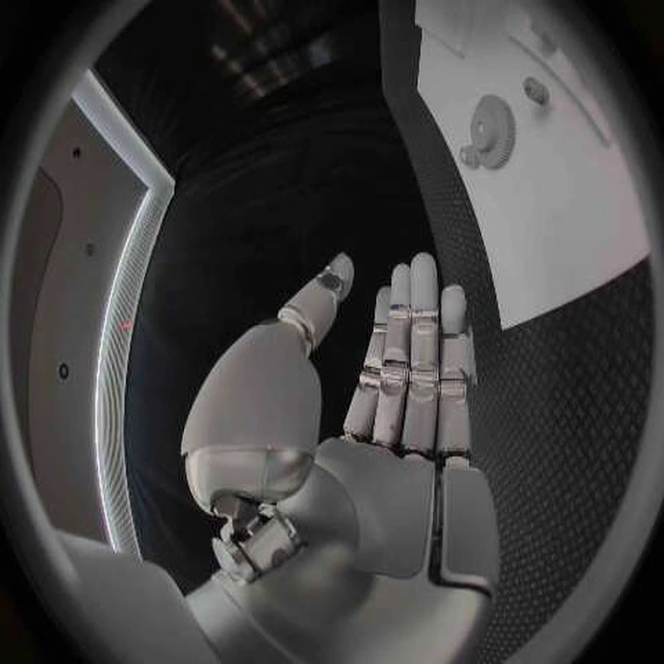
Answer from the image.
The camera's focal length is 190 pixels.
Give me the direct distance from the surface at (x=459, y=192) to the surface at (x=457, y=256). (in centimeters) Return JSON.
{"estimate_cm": 7.5}
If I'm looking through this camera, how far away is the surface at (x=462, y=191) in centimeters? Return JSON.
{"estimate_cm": 19.2}
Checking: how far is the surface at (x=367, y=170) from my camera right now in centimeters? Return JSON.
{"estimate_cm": 74.2}
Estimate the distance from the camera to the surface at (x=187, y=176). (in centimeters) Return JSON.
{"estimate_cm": 110.1}
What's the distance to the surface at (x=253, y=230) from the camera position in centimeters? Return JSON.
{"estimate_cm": 81.9}
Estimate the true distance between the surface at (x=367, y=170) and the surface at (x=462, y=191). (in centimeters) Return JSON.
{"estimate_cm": 70.7}
